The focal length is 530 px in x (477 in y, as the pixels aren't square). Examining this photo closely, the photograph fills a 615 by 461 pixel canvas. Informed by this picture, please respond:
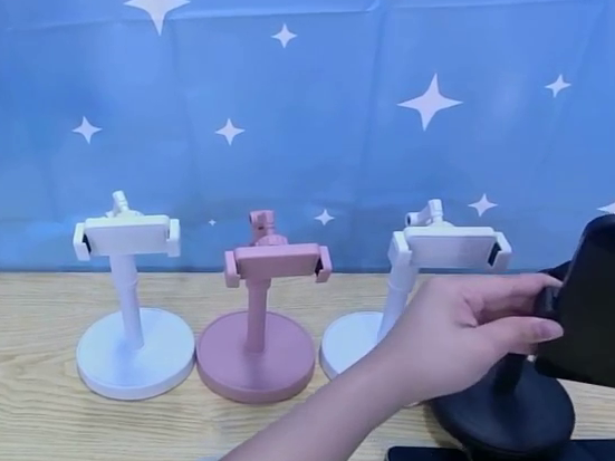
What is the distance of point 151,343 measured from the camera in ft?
1.752

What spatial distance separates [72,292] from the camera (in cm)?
62.0

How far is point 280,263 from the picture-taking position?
39.4 centimetres

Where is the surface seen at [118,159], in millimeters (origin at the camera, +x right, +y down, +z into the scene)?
(-219, -92, 588)

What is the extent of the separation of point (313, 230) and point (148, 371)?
27.4 cm

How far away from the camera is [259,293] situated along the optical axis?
0.501m

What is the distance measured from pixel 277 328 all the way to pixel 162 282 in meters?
0.177

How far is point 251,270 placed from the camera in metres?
0.394

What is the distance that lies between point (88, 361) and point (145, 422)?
94 mm

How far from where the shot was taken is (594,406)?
21.54 inches

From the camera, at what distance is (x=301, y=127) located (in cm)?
58.6

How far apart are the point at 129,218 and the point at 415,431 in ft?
1.091

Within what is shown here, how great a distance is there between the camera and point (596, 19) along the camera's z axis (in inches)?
22.31

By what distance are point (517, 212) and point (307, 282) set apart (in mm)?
268

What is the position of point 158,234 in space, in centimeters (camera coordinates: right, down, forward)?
(-11.1, 0.4, 38.2)

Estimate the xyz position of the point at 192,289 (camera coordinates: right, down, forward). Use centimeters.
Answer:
(-14.7, 8.5, 66.2)

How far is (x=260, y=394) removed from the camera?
0.498m

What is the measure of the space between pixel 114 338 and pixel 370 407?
0.328 meters
